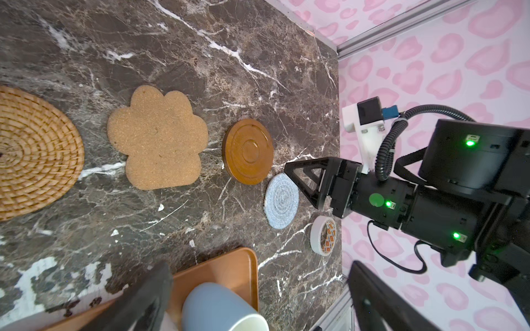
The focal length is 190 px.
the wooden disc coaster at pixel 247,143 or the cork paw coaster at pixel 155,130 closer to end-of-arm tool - the cork paw coaster
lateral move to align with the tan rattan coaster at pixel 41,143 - 20 centimetres left
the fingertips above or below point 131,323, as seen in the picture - above
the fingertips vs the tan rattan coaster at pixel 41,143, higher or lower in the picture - lower
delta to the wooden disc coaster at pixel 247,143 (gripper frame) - 2 centimetres left; 3 centimetres down; 25 centimetres forward
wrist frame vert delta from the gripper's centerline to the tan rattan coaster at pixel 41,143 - 3 centimetres up
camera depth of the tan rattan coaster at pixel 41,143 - 17 centimetres
